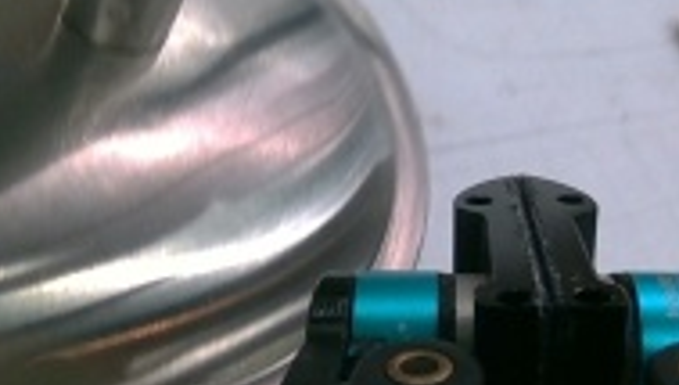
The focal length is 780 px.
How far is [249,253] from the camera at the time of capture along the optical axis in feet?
0.493

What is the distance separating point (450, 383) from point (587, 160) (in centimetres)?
16.8

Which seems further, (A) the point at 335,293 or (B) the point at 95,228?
(B) the point at 95,228

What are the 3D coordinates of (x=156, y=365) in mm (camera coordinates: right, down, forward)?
(-29, 28, 132)

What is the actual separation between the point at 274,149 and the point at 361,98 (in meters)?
0.031

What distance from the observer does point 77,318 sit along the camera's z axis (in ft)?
0.424

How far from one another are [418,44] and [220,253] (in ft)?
0.307

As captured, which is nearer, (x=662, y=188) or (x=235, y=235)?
(x=235, y=235)

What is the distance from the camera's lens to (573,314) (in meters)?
0.074

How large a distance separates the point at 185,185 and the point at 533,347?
0.089 m

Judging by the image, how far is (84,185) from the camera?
0.140m

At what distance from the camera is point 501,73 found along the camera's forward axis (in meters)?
0.223

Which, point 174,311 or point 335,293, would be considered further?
point 174,311

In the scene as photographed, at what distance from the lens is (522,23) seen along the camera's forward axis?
241 mm

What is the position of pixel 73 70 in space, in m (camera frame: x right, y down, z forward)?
(-0.046, -0.021, 0.145)

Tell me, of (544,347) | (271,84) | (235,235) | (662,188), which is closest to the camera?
(544,347)

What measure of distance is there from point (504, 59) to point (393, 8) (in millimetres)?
37

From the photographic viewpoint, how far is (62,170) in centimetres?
13.9

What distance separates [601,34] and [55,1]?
17.9cm

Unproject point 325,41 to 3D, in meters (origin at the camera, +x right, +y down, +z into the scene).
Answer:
(-0.003, -0.036, 0.189)

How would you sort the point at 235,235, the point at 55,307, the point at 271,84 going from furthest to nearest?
1. the point at 271,84
2. the point at 235,235
3. the point at 55,307

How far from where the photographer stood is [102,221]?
138mm

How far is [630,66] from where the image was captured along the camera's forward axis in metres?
0.257
